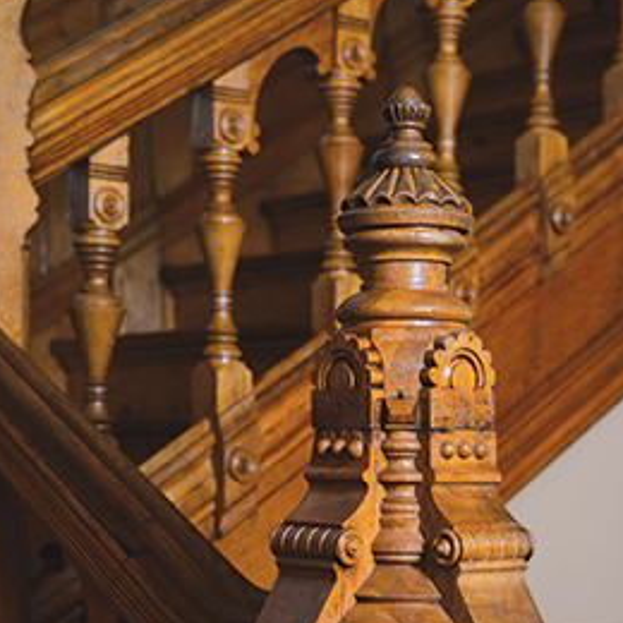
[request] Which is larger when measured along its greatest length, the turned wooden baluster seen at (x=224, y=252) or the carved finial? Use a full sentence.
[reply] The bigger of the two, the turned wooden baluster seen at (x=224, y=252) or the carved finial, is the turned wooden baluster.
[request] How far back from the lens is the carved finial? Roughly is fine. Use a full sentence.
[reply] The distance from the camera to the carved finial comes out to 1.9 meters.
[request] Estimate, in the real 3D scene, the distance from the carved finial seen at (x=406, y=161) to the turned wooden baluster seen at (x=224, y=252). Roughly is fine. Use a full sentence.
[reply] Between the carved finial seen at (x=406, y=161) and the turned wooden baluster seen at (x=224, y=252), the distance is 0.9 meters.
